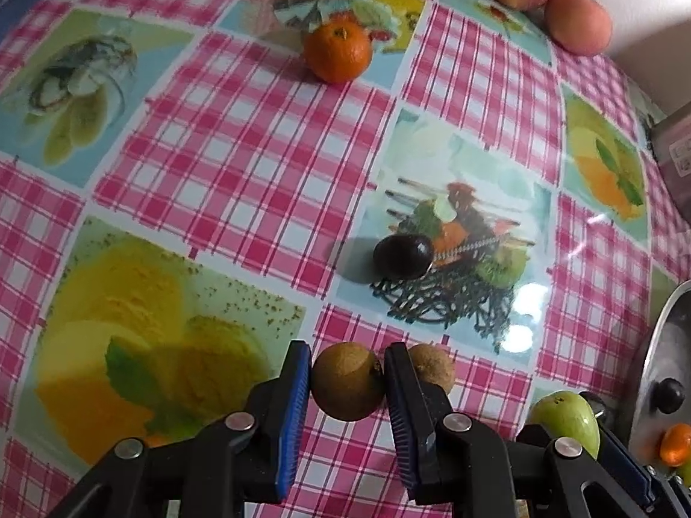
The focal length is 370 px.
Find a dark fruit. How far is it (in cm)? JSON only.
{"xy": [402, 258], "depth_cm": 15.6}
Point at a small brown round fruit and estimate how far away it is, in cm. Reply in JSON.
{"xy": [344, 377], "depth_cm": 10.9}
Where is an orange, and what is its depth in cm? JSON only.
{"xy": [338, 51], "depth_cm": 17.0}
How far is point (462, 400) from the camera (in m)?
0.17
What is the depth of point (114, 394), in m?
0.13
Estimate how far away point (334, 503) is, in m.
0.14
